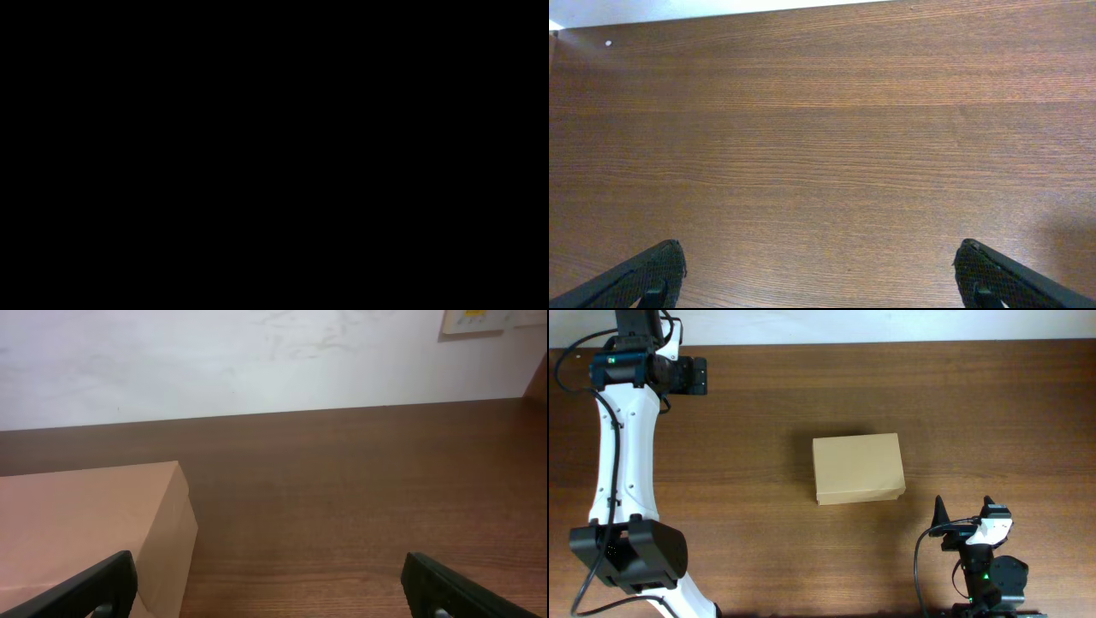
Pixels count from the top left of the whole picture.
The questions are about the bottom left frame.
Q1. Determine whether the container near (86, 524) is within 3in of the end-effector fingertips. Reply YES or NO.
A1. NO

